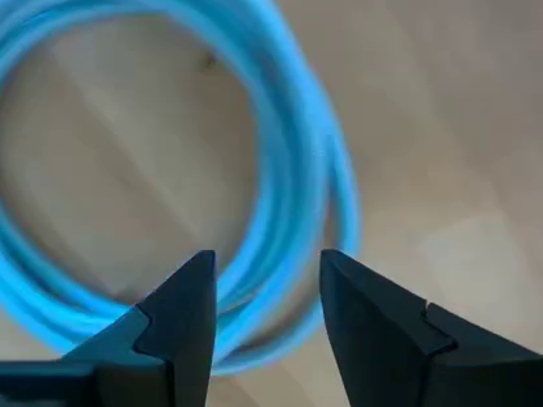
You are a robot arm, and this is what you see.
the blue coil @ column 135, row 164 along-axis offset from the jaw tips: 0.041 metres
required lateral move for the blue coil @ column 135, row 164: left
